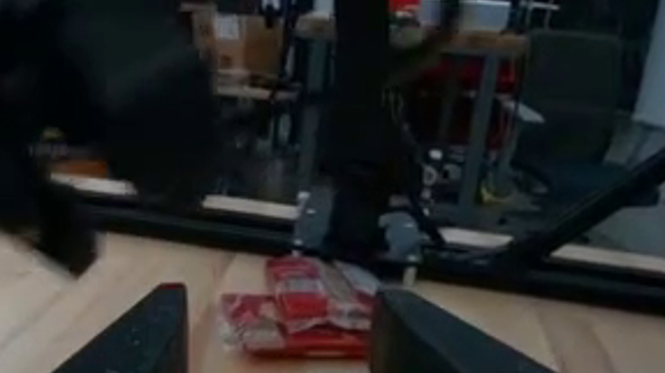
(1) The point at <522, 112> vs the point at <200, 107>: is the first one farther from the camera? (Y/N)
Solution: Y
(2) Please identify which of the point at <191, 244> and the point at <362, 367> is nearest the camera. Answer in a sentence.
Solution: For the point at <191, 244> versus the point at <362, 367>, closer to the camera is the point at <362, 367>.
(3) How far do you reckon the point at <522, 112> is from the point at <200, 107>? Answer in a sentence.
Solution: The direct distance between the point at <522, 112> and the point at <200, 107> works out to 3.083 m.
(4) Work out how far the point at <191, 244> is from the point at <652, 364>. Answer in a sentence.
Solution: The segment joining the point at <191, 244> and the point at <652, 364> has a length of 0.422 m.
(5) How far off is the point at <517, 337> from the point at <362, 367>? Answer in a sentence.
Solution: distance from the point at <362, 367> to the point at <517, 337> is roughly 0.153 m
